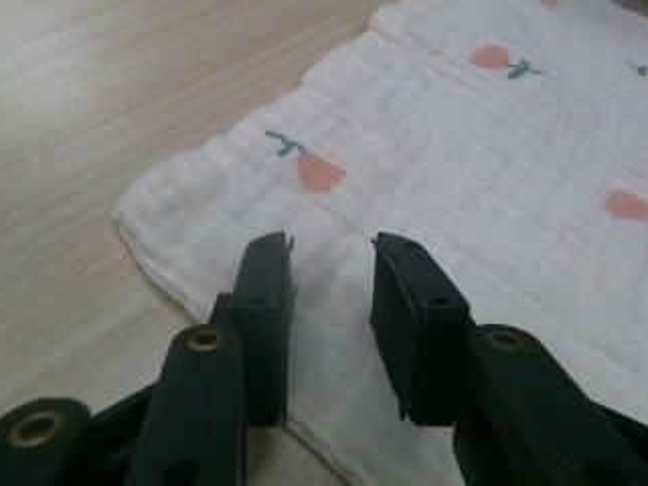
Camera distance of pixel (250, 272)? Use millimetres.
83 mm
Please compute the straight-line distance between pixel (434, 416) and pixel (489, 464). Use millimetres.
13 mm
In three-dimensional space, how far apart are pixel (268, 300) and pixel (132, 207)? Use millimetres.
67 mm
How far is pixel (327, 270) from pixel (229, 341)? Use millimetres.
56 mm
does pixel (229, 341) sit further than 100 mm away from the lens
no
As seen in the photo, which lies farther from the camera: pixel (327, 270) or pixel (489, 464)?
pixel (327, 270)
